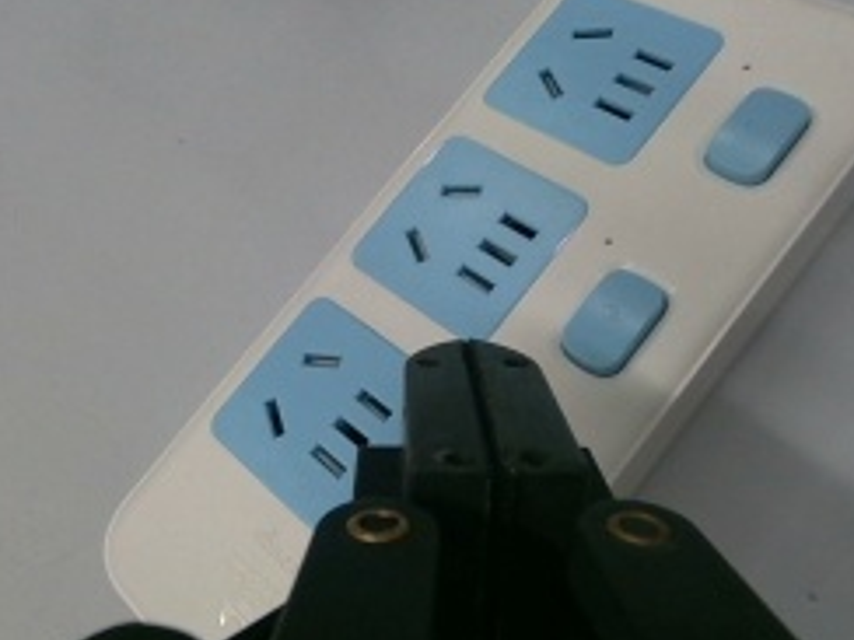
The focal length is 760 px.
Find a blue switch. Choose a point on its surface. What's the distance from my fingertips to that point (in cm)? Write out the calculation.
Where the fingertips would meet: at (447, 390), depth ≈ 11.2 cm
Blue switch: at (614, 323), depth ≈ 12.6 cm
Ahead = object depth - fingertip depth = 12.6 - 11.2 = 1.4 cm
Right of the fingertips ≈ 2.9 cm
Down from the fingertips ≈ -1.0 cm
Distance = √(ahead² + right² + down²) = √(1.4² + 2.9² + (-1.0)²) = 3.4 cm
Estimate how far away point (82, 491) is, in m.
0.18
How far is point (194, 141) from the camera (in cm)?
21.5
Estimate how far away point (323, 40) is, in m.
0.21
